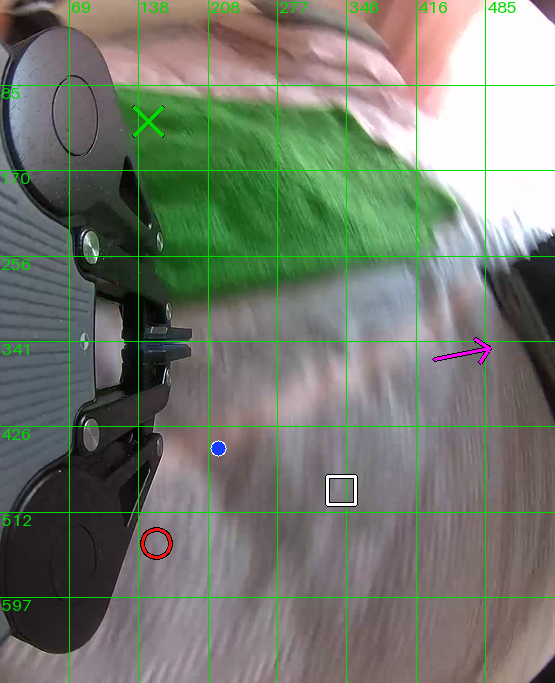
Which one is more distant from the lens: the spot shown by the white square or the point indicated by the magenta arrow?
The point indicated by the magenta arrow.
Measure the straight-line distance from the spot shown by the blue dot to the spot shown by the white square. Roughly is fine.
3 inches.
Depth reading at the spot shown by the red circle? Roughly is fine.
5 inches.
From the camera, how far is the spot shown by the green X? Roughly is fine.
12 inches.
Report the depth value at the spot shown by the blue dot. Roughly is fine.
7 inches.
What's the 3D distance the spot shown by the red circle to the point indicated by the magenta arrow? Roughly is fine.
14 inches.
